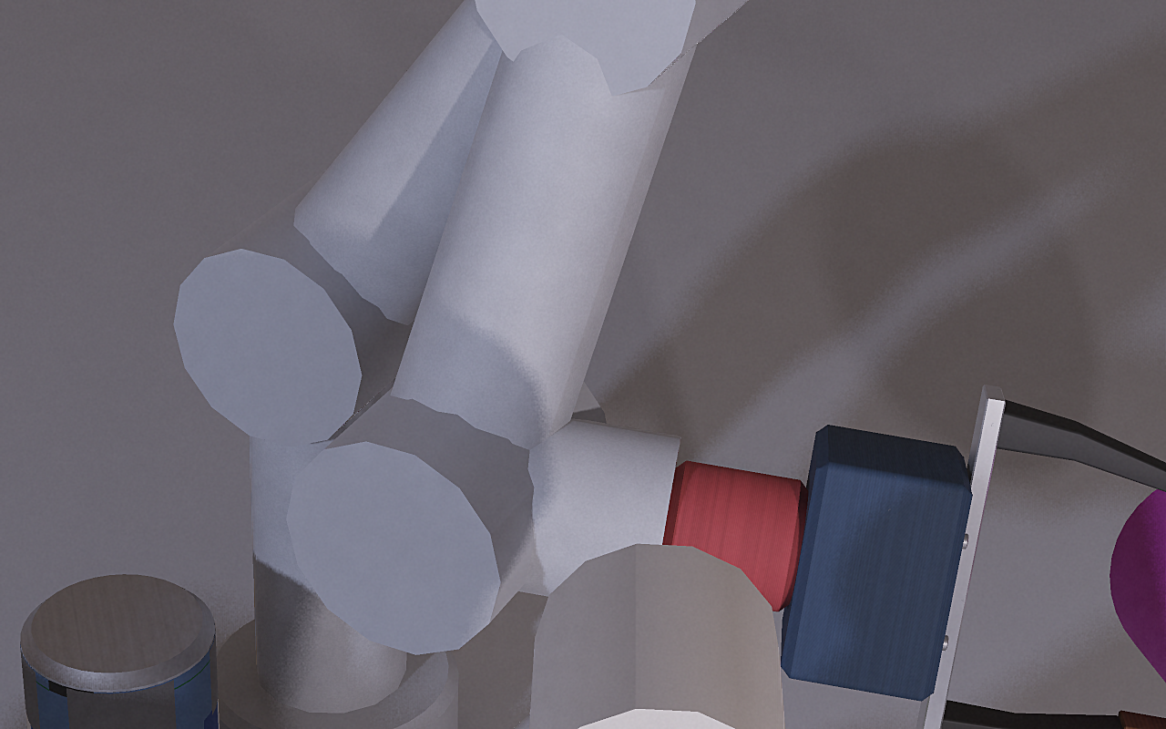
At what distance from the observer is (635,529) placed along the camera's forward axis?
2.612 feet

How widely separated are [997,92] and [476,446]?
0.892 meters

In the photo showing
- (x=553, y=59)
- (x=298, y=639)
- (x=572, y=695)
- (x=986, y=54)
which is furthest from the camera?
(x=986, y=54)

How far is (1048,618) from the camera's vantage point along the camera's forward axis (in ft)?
3.640

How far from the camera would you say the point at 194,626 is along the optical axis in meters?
0.874

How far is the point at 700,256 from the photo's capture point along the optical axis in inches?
54.98

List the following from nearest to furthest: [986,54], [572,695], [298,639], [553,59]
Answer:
[572,695] → [553,59] → [298,639] → [986,54]

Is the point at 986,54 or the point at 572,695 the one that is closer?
the point at 572,695

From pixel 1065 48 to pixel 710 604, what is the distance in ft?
3.719

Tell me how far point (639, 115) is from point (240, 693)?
1.051 ft

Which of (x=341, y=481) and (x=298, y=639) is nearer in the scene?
(x=341, y=481)

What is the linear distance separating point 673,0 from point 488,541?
0.172 m

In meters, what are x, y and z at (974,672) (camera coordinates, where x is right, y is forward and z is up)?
(0.165, 1.073, -0.129)

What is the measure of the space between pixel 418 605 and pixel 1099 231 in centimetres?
74.3

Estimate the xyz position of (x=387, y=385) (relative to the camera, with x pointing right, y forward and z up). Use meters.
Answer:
(-0.070, 0.918, -0.007)

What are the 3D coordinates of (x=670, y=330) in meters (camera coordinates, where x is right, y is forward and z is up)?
(0.046, 1.322, 0.018)

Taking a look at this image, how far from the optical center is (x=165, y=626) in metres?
0.873

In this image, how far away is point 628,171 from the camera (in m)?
0.792

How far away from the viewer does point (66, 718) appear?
2.810 ft

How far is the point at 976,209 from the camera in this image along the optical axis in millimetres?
1461

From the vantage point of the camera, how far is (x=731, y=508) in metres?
0.805

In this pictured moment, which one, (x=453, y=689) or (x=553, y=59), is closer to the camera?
(x=553, y=59)
